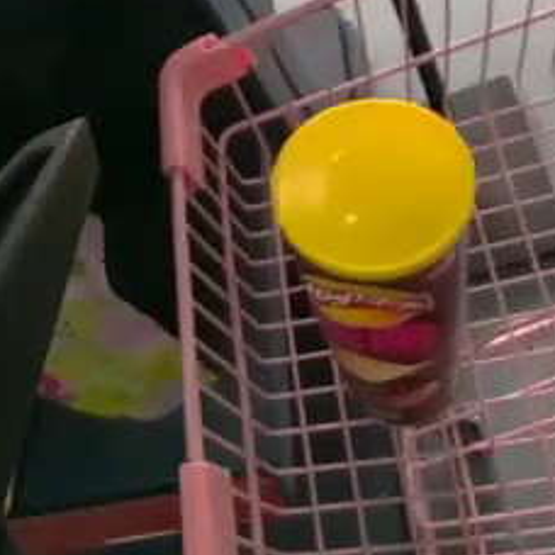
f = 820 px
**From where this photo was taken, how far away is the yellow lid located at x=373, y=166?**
29.4 centimeters

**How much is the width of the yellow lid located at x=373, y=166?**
7.1 centimeters

